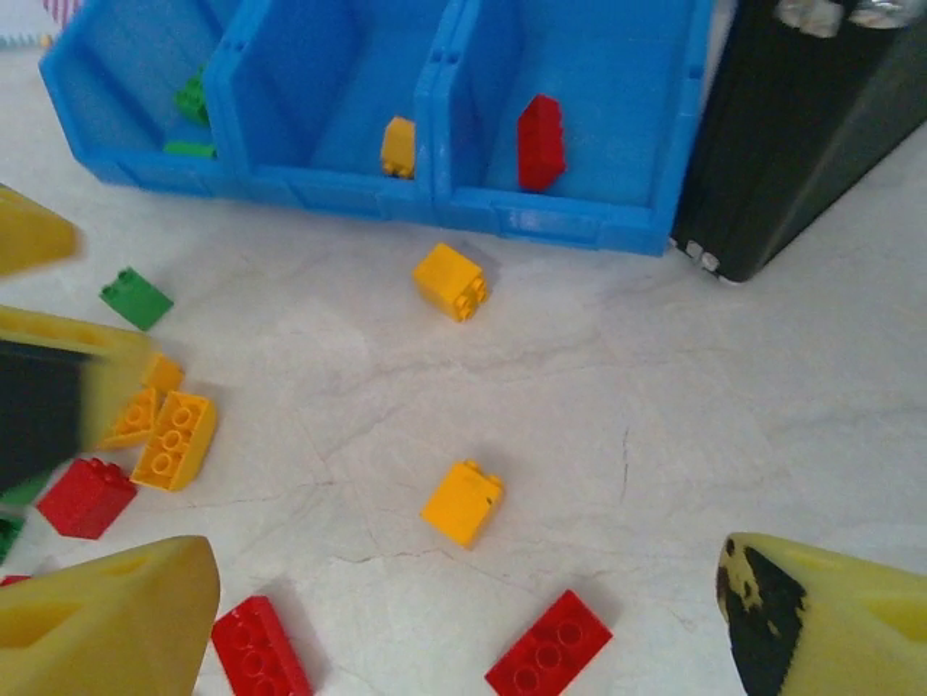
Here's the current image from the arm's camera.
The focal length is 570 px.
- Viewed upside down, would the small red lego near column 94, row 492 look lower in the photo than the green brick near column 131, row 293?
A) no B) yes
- A)
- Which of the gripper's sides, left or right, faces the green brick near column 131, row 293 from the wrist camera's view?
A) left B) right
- A)
